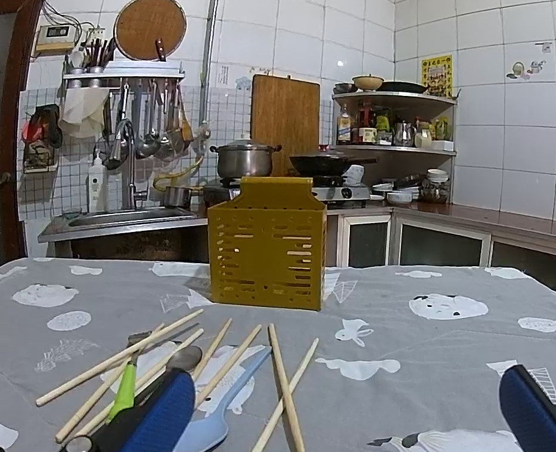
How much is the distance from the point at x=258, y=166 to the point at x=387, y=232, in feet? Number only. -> 2.3
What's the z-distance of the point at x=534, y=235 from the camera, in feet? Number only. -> 3.6
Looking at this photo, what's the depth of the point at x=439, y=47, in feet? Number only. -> 6.6
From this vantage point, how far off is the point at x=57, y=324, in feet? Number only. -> 1.3
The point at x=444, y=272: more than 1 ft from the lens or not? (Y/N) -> Y
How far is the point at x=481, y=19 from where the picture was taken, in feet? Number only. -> 5.6
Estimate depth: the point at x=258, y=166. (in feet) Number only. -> 5.1
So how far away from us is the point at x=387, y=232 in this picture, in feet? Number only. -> 5.7
